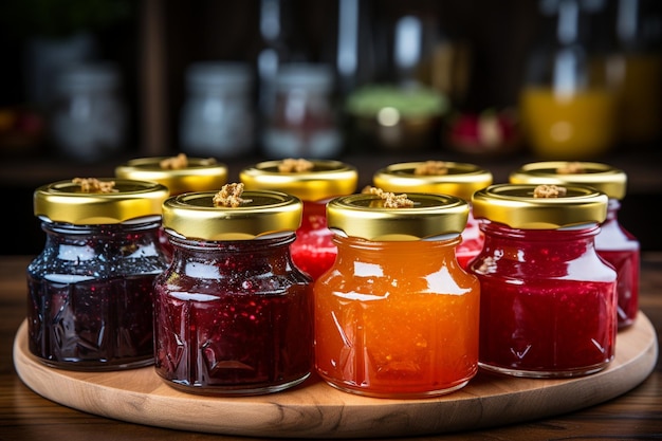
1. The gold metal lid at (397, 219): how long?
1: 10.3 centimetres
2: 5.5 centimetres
2
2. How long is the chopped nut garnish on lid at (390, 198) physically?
2.1 centimetres.
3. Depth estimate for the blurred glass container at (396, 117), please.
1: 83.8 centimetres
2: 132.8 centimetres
2
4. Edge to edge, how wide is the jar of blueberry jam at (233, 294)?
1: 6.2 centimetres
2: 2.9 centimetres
1
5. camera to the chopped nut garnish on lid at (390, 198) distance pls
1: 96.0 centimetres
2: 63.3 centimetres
2
